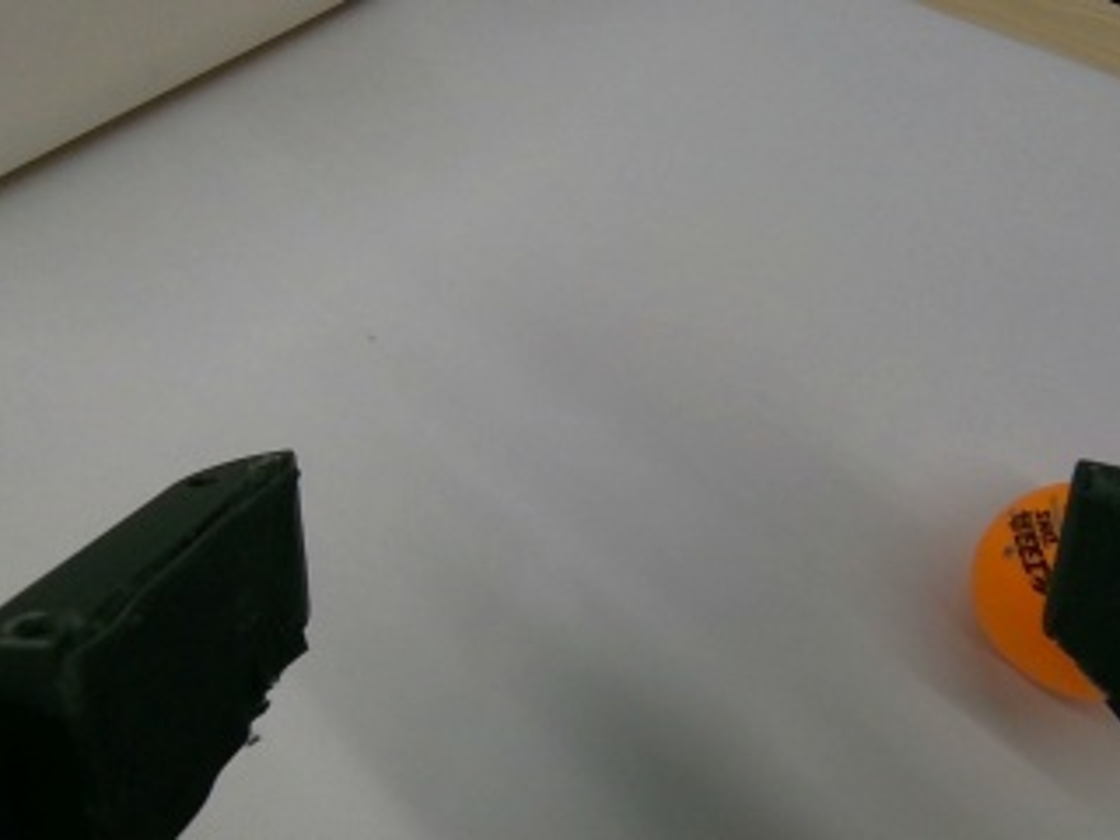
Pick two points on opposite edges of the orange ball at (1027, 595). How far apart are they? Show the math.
Actual size: about 3.5 cm
Edge pixels: (1012, 500), (1043, 687)
Size in pixels = sqrt((1043 - 1012)^2 + (687 - 500)^2) = 190 px
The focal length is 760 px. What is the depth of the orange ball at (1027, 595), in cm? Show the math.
Depth = focal length * actual size / size in pixels = 760 * 3.5 / 190 = 14.0 cm
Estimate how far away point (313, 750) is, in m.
0.146
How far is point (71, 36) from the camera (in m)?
0.220
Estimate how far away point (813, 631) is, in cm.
15.7
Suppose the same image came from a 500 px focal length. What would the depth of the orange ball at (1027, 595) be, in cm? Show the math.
Depth = focal length * actual size / size in pixels = 500 * 3.5 / 190 = 9.2 cm
